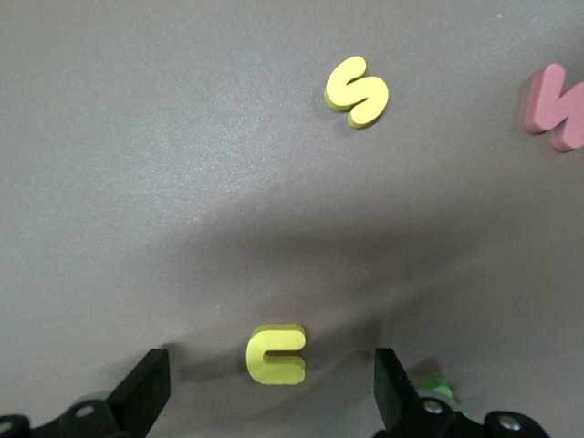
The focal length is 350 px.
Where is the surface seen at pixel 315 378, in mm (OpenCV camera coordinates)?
(9, 67, 151)

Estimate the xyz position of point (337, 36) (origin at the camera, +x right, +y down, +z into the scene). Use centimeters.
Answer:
(1.7, -7.5, 14.1)

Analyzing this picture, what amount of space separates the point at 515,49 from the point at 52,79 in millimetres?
187

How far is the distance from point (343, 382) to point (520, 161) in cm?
11.9

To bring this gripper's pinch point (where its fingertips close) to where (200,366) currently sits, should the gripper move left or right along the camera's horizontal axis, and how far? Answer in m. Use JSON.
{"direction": "left", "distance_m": 0.030}

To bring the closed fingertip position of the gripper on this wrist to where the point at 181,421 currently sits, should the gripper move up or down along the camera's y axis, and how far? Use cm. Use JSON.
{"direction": "down", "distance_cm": 2.3}

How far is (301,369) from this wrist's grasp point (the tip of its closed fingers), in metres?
0.024

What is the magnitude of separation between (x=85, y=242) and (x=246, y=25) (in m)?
0.110

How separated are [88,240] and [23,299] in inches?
1.48

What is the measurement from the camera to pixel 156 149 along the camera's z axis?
0.468ft

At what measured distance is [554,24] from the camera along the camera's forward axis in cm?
14.2

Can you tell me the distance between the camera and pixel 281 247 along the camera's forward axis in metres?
0.147

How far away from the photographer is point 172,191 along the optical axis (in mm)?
144

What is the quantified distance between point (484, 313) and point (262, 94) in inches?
5.16

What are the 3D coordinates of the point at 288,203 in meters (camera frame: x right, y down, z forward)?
(-0.002, -0.008, 0.145)

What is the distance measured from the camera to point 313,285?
14.8cm

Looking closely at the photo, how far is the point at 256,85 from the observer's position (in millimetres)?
142

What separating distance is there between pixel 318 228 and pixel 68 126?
4.30 inches

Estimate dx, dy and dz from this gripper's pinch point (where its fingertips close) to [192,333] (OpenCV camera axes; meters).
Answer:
(-0.033, -0.016, -0.016)

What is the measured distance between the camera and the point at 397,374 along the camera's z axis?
0.126m

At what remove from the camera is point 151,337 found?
0.148 m

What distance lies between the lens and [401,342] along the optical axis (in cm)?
15.1
